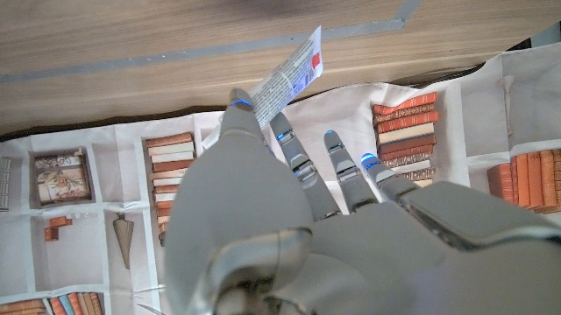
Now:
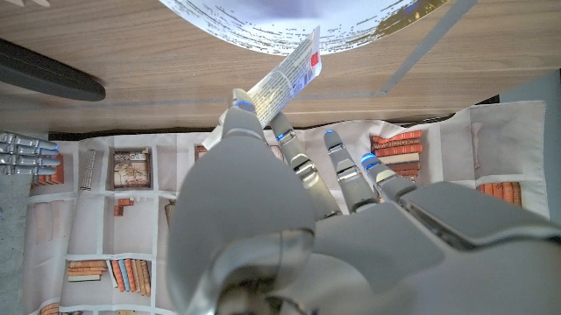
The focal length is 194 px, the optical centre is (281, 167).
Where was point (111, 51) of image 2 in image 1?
out of view
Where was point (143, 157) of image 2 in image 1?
[76, 161]
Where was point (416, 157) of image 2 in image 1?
[431, 129]
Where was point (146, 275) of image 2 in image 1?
[99, 310]
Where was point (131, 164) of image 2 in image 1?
[62, 171]
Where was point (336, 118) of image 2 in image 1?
[326, 84]
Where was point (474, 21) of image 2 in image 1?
out of view
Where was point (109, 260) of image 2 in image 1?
[46, 298]
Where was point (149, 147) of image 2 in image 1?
[82, 147]
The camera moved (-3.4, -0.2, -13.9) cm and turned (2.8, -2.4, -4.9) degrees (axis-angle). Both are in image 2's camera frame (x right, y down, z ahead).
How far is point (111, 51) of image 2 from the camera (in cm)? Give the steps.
Match in image 1: out of view, so can't triangulate
Depth: about 25.1 cm
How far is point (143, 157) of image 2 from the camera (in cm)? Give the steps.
Match in image 1: (76, 161)
Lens distortion: small
Corrected for the turn = (76, 161) rotated by (-2.8, 2.4, 4.9) degrees = (94, 154)
Shift in x = 94 - 143 = -49 px
Pixels from centre = 94 - 281 = -187 px
Depth = (focal length * move right - pixels from centre * move ahead) / shift = (194 * (-3.4) - (-187) * (-13.9)) / (-49) = (-659.6 - 2599.3) / (-49) = -3258.9 / (-49) = 66.5 cm
